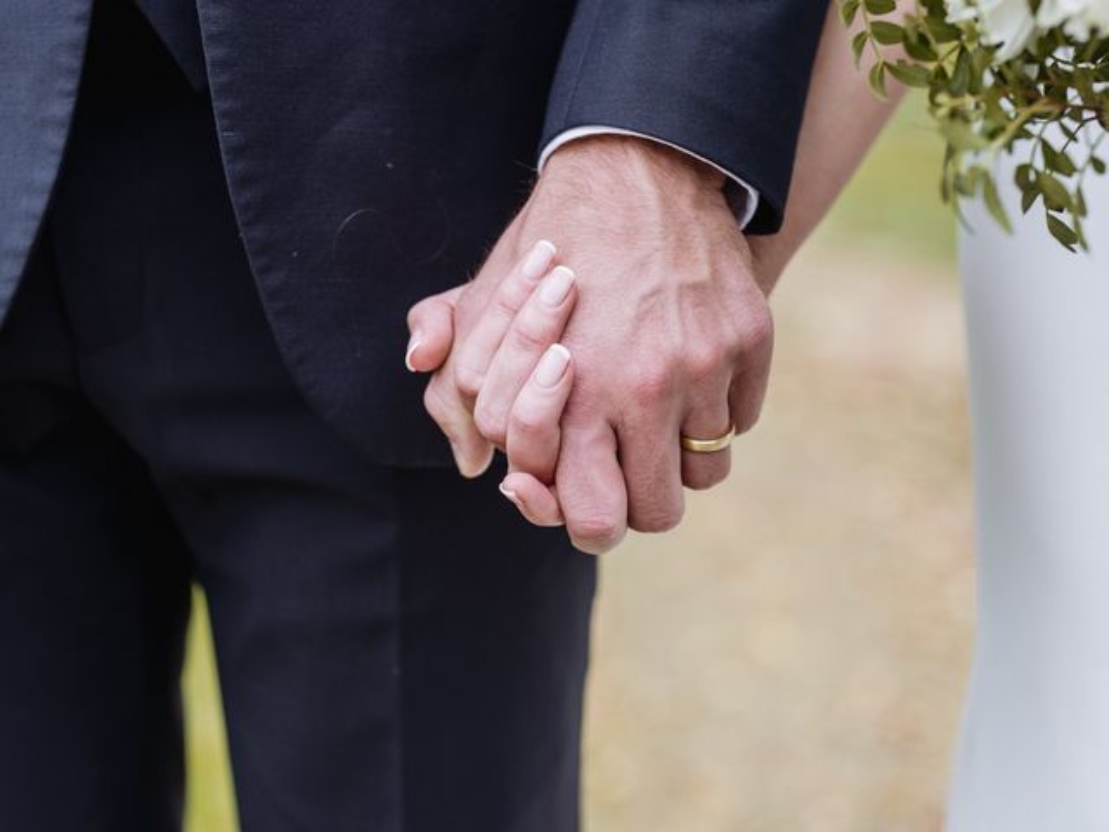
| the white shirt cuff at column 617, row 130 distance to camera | 35 in |
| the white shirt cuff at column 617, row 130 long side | 3 in |
